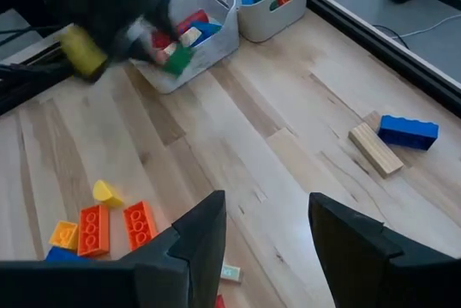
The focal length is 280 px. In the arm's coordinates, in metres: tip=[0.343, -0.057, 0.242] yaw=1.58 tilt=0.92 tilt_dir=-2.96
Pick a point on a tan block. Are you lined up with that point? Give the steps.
Tan block: at (375, 147)
Where the gripper would land if it went straight down: (298, 282)
Error right in the image ≈ 0.113 m
Error up in the image ≈ 0.153 m
Image right, in the arm's axes = (cos(yaw), sin(yaw)) = (cos(1.58), sin(1.58)) = (-0.009, 1.000)
Image up, in the arm's axes = (-sin(yaw), cos(yaw)) = (-1.000, -0.009)
Move = error right × image right + error up × image up = 0.113 × (-0.009, 1.000) + 0.153 × (-1.000, -0.009) = (-0.154, 0.112) m
Target = tip + move = (0.343, -0.057) + (-0.154, 0.112) = (0.189, 0.055) m
Length of the move = √((-0.154)² + 0.112²) = 0.190 m
Lined up (within 0.02 m)? 0.190 ≥ 0.02, so no
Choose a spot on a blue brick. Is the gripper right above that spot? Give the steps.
Blue brick: at (409, 131)
Where the gripper would land if it went straight down: (298, 282)
Error right in the image ≈ 0.150 m
Error up in the image ≈ 0.161 m
Image right, in the arm's axes = (cos(yaw), sin(yaw)) = (cos(1.58), sin(1.58)) = (-0.009, 1.000)
Image up, in the arm's axes = (-sin(yaw), cos(yaw)) = (-1.000, -0.009)
Move = error right × image right + error up × image up = 0.150 × (-0.009, 1.000) + 0.161 × (-1.000, -0.009) = (-0.162, 0.149) m
Target = tip + move = (0.343, -0.057) + (-0.162, 0.149) = (0.181, 0.092) m
Length of the move = √((-0.162)² + 0.149²) = 0.220 m
Lined up (within 0.02 m)? 0.220 ≥ 0.02, so no
